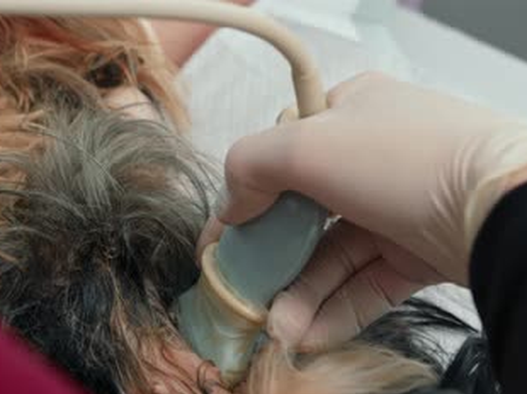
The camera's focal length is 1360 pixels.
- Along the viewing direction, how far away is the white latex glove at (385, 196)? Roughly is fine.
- Measured from the camera, the white latex glove at (385, 196) is 22 inches away.
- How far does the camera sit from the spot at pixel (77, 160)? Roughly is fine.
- The camera's distance to the spot at pixel (77, 160) comes out to 26 inches.
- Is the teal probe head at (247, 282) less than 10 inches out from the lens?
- no
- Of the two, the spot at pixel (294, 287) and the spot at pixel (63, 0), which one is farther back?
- Ranking the spot at pixel (294, 287) and the spot at pixel (63, 0) by depth, the farther comes out as the spot at pixel (294, 287).
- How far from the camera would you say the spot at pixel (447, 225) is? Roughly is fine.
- The spot at pixel (447, 225) lies at roughly 21 inches from the camera.
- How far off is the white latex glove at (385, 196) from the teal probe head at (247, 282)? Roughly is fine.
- The 3D distance between the teal probe head at (247, 282) and the white latex glove at (385, 196) comes to 3 inches.
